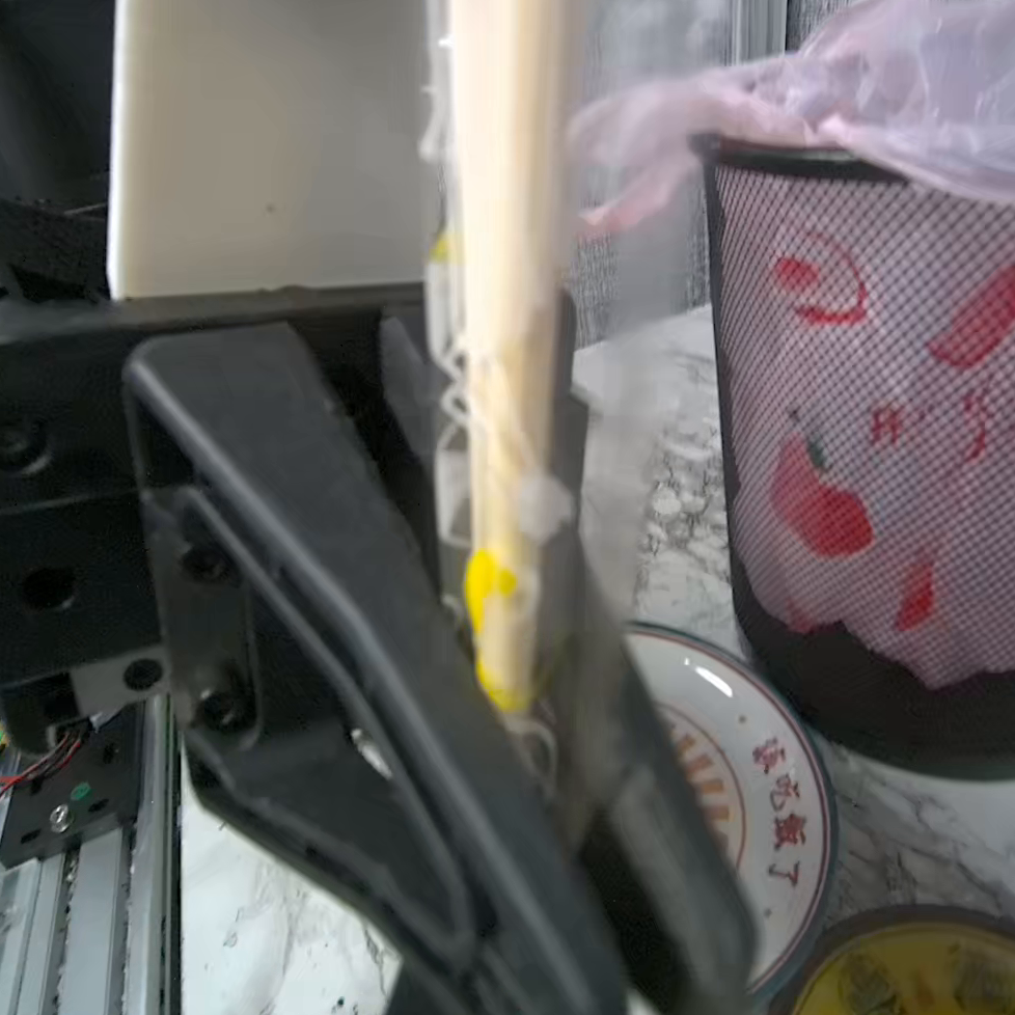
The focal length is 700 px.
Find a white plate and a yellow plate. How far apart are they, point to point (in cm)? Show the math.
White plate: pixel (744, 746), depth ≈ 35.0 cm
Yellow plate: pixel (938, 1011), depth ≈ 25.5 cm
Difference across the image ≈ 6.7 cm
Depth difference = 35.0 − 25.5 = 9.5 cm
Total distance = √(difference across the image² + depth difference²) = √(6.7² + 9.5²) = 11.6 cm
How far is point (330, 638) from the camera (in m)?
0.071
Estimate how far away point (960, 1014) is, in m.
0.253
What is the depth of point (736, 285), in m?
0.296
